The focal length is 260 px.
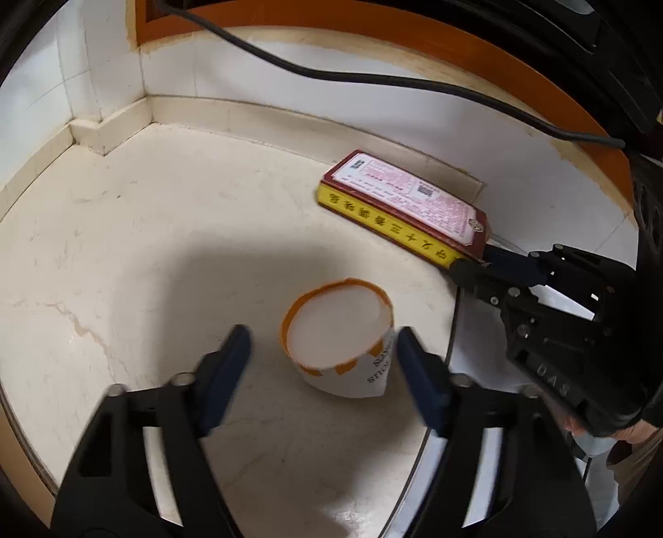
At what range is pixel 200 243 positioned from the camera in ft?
0.45

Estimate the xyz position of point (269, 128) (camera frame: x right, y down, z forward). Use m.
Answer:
(-0.050, -0.121, 0.205)

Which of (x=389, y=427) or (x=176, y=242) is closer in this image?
(x=389, y=427)

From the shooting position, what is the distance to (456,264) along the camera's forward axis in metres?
0.14

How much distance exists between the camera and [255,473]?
0.08 metres

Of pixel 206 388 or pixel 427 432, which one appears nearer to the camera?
pixel 206 388

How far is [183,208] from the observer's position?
0.495 ft

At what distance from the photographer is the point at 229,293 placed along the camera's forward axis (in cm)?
12.4

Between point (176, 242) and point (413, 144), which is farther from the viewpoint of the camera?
point (413, 144)

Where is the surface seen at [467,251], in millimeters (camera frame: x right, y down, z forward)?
(85, -7, 137)

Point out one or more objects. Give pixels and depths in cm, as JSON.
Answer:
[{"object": "cream stone countertop", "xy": [166, 248], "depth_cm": 13.2}]

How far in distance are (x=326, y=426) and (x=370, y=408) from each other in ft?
0.07

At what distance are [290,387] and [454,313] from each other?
0.333ft

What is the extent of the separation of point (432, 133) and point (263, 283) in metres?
0.15

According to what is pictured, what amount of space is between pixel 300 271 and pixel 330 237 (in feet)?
0.10

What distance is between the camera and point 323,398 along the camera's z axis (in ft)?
0.33

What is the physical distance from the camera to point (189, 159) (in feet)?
0.60

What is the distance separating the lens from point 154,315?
10.8cm
